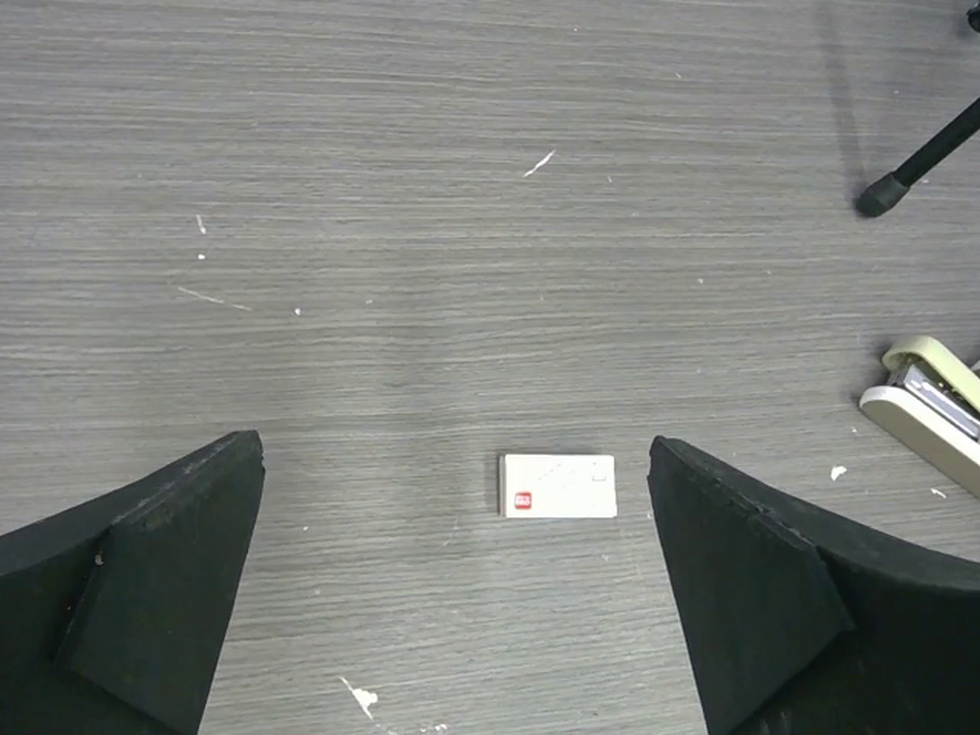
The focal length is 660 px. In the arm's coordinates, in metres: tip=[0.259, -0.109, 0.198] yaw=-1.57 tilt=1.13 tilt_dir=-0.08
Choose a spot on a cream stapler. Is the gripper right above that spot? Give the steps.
Cream stapler: at (936, 406)
Going straight down, the gripper lands at: (392, 498)
Error right in the picture ≈ 0.294 m
Error up in the picture ≈ 0.052 m
Picture right, in the arm's axes = (cos(yaw), sin(yaw)) = (cos(-1.57), sin(-1.57)) = (0.001, -1.000)
Picture up, in the arm's axes = (-sin(yaw), cos(yaw)) = (1.000, 0.001)
Move = error right × picture right + error up × picture up = 0.294 × (0.001, -1.000) + 0.052 × (1.000, 0.001) = (0.052, -0.294) m
New position = tip + move = (0.259, -0.109) + (0.052, -0.294) = (0.311, -0.403) m
Length of the move = √(0.052² + (-0.294)²) = 0.299 m
Lined up (within 0.02 m)? 0.299 ≥ 0.02, so no
